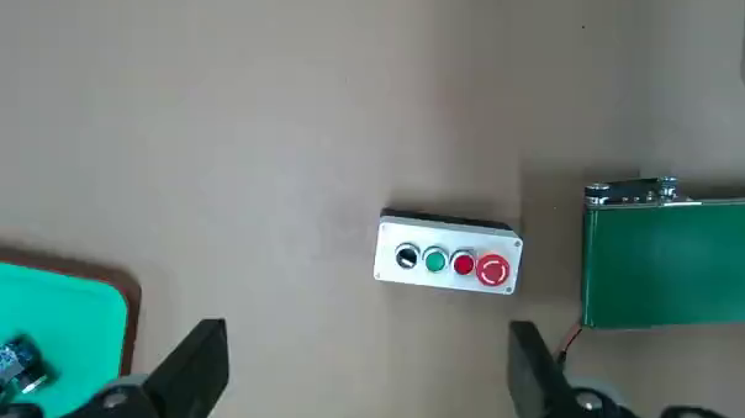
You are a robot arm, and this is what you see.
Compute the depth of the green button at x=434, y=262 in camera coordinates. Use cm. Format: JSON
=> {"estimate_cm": 55.4}
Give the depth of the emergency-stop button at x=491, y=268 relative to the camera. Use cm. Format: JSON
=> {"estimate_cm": 54.8}
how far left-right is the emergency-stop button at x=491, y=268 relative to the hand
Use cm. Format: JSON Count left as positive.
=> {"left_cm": -11.0}
